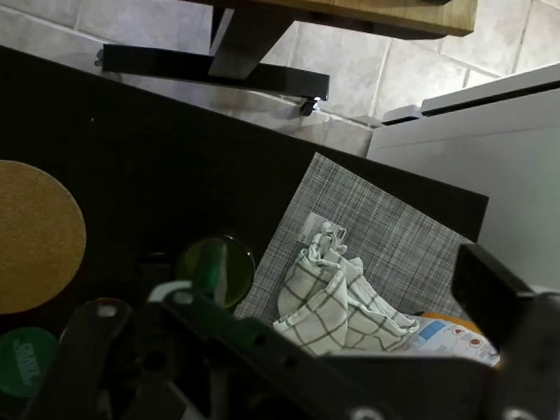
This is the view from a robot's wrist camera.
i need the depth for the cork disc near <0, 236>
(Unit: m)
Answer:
0.479
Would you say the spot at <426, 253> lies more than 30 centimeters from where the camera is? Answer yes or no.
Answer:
Yes.
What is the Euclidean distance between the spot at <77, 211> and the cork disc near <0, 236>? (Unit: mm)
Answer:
88
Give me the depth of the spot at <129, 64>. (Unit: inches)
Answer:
42.4
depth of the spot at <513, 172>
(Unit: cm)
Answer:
81.4
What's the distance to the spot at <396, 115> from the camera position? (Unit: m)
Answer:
1.286
